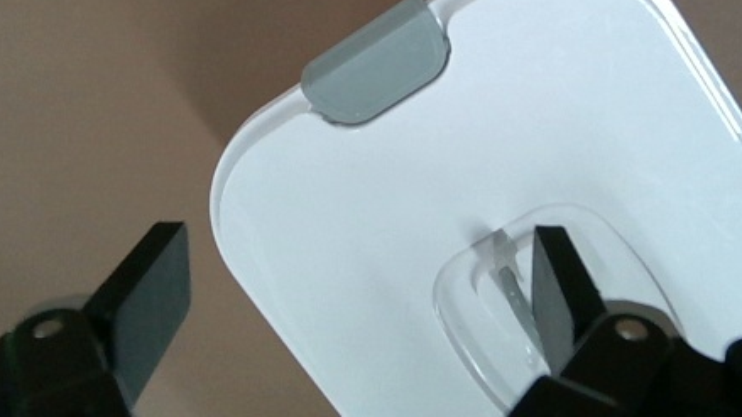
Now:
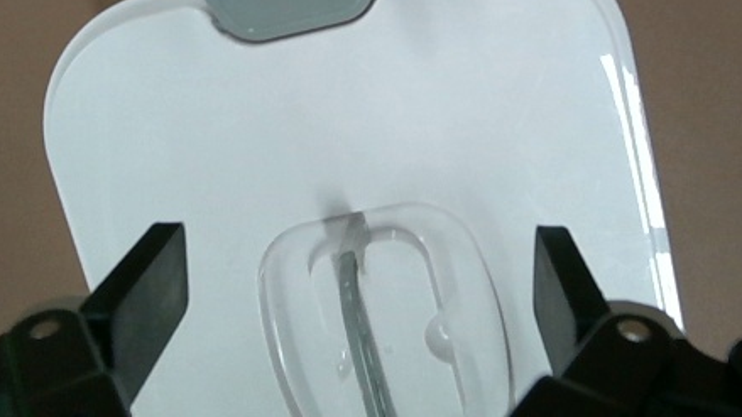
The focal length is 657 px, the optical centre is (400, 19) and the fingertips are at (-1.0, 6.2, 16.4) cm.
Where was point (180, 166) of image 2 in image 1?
[339, 243]
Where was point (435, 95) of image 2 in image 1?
[527, 112]
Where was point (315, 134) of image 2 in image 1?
[439, 178]
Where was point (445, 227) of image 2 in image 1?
[575, 216]
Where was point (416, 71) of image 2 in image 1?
[505, 99]
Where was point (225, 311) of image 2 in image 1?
[418, 348]
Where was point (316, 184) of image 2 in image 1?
[455, 219]
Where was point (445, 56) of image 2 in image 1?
[525, 78]
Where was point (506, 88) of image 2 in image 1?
[585, 86]
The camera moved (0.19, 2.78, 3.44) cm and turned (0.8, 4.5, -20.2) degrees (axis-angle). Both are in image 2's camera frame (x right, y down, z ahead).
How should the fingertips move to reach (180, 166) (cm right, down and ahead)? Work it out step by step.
Same point in image 1: (339, 243)
Lens distortion: small
Corrected for the turn = (339, 243) rotated by (-0.8, -4.5, 20.2) degrees = (210, 212)
Shift in y = 212 − 166 = 46 px
Pixels from centre = 212 − 19 = 193 px
Depth = (focal length × move down − pixels from centre × move ahead) ÷ shift = (657 × 2.78 − 193 × 3.44) ÷ 46 = (1826.46 − 663.92) ÷ 46 = 1162.54 ÷ 46 = 25.3 cm
Right of the camera = (x − centre x) × depth ÷ focal length = (180 − 400) × 25.3 ÷ 657 = -8.5 cm
Down from the camera = (y − centre y) × depth ÷ focal length = (166 − 19) × 25.3 ÷ 657 = 5.7 cm
Offset = (right, down, depth) − fingertips = (-8.5, 5.7, 25.3) − (-1.0, 6.2, 16.4) = (-7.5, -0.5, 8.9) cm
Would closing now pinch that exact spot? no
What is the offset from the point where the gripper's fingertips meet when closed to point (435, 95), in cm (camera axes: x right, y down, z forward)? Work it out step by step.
Same point in image 1: (527, 112)
Lens distortion: small
Corrected for the turn = (527, 112) rotated by (-0.8, -4.5, 20.2) degrees = (434, 149)
Shift in y = 149 − 95 = 54 px
Pixels from centre = 149 − 19 = 130 px
Depth = (focal length × move down − pixels from centre × move ahead) ÷ shift = (657 × 2.78 − 130 × 3.44) ÷ 54 = (1826.46 − 447.2) ÷ 54 = 1379.26 ÷ 54 = 25.5 cm
Right of the camera = (x − centre x) × depth ÷ focal length = (435 − 400) × 25.5 ÷ 657 = 1.4 cm
Down from the camera = (y − centre y) × depth ÷ focal length = (95 − 19) × 25.5 ÷ 657 = 2.9 cm
Offset = (right, down, depth) − fingertips = (1.4, 2.9, 25.5) − (-1.0, 6.2, 16.4) = (2.4, -3.3, 9.1) cm
Would closing now pinch that exact spot? no
